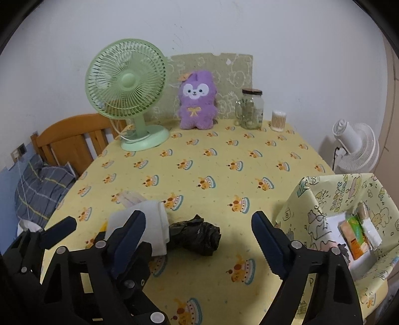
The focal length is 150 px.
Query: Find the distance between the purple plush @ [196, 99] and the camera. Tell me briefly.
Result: Around 0.480 m.
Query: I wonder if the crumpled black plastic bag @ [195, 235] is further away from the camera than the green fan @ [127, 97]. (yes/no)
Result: No.
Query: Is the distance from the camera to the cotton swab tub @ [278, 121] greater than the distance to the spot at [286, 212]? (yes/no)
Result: Yes.
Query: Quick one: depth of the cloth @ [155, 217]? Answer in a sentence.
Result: I'd estimate 0.168 m.
